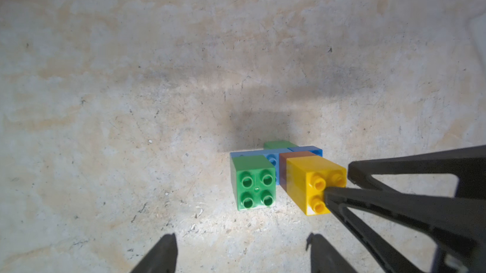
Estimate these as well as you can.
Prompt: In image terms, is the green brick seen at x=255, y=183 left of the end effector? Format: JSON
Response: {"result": false}

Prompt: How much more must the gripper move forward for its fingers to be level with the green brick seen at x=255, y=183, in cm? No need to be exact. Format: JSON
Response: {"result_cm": 6}

